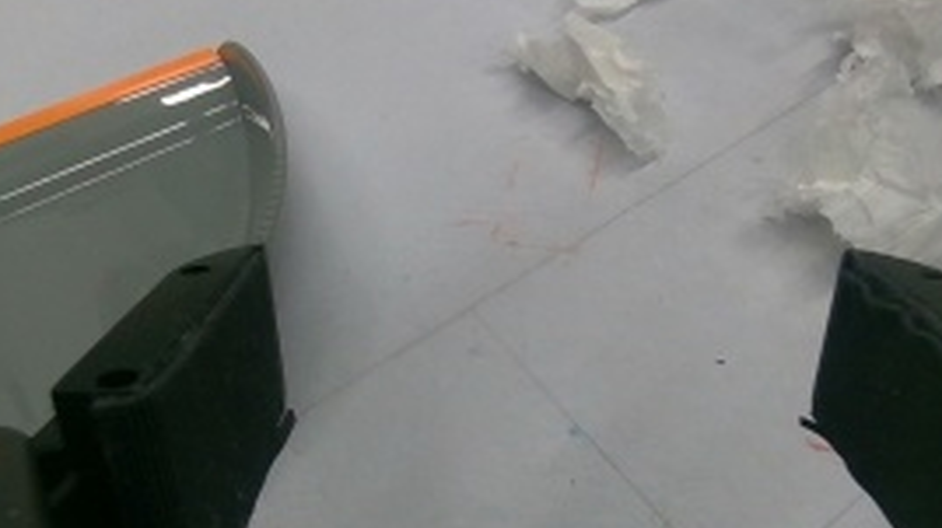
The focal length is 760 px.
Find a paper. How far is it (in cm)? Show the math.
Position in the image: (583, 61)
Edge pixels: (552, 38), (667, 125)
Size in pixels = sqrt((667 - 552)**2 + (125 - 38)**2) = 144 px
True size ~ 4.2 cm
Distance = focal length * true size / size in pixels = 760 * 4.2 / 144 = 22.2 cm
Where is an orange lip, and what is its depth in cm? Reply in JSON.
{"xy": [141, 82], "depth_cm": 23.5}
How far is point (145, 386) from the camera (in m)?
0.074
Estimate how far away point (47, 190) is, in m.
0.216
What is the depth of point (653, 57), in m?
0.239
